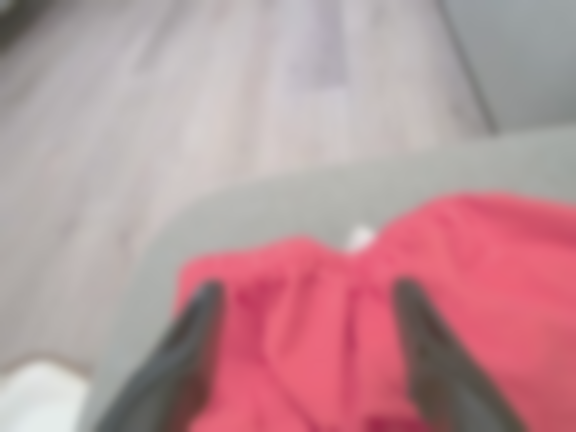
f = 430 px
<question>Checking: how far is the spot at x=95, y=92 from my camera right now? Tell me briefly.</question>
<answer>About 57.2 inches.</answer>
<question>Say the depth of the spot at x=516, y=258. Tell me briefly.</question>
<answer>Looks like 7.1 inches.</answer>
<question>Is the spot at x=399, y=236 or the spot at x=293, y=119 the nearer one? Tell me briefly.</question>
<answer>Should be the spot at x=399, y=236.</answer>
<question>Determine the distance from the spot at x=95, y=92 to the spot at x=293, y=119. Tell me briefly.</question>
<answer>Looks like 30.1 inches.</answer>
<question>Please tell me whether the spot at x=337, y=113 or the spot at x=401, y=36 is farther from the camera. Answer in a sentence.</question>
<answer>The spot at x=401, y=36 sits farther back.</answer>
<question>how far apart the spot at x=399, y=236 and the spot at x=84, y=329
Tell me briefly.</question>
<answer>Looks like 29.1 inches.</answer>
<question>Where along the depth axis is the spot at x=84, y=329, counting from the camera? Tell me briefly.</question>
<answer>Roughly 30.5 inches from the viewpoint.</answer>
